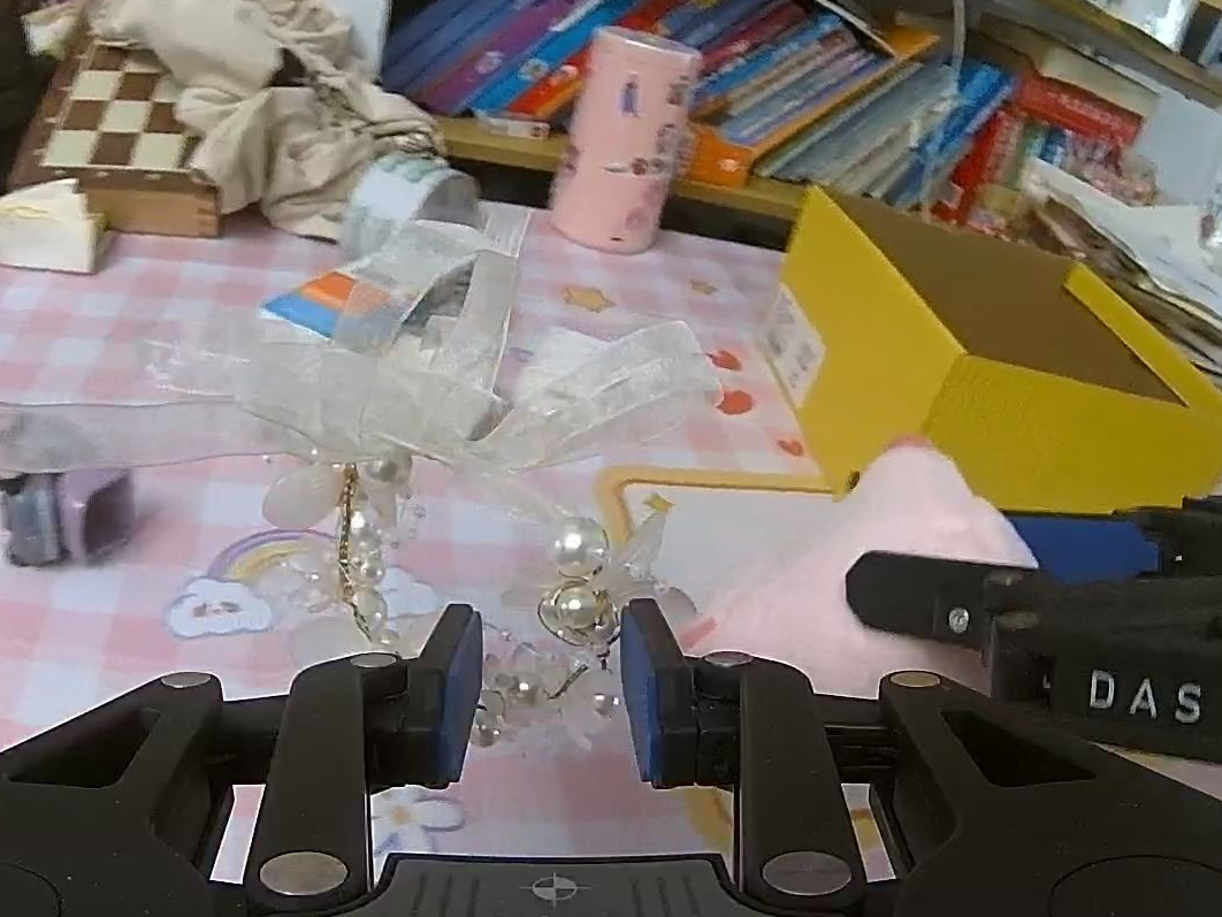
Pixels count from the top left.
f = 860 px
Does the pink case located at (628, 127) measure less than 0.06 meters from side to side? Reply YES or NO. NO.
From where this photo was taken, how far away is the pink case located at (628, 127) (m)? 0.612
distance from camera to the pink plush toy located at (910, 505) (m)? 0.204
